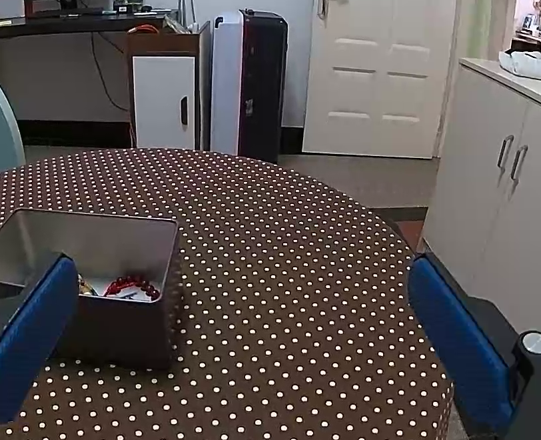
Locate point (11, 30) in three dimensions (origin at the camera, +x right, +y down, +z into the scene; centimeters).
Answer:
(-123.3, -85.1, 151.6)

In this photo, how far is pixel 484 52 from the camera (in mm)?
2054

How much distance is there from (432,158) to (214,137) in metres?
1.39

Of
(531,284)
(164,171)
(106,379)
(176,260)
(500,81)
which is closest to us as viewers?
(106,379)

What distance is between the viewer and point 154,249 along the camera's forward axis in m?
0.33

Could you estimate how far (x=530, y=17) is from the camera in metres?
3.85

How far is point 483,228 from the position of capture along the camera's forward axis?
1123 mm

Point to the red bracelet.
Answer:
[128,283]

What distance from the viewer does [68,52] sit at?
2034mm

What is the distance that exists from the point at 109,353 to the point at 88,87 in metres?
2.29

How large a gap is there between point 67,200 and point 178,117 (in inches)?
51.40

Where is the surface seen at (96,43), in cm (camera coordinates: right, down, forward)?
(-98.9, -97.5, 202.3)

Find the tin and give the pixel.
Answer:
(86,301)

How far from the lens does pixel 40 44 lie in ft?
6.50

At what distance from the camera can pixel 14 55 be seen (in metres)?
1.99

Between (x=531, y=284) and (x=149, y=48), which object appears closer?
(x=531, y=284)

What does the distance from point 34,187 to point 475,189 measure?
1160mm

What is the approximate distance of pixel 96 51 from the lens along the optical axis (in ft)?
6.72

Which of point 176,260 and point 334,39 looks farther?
point 334,39
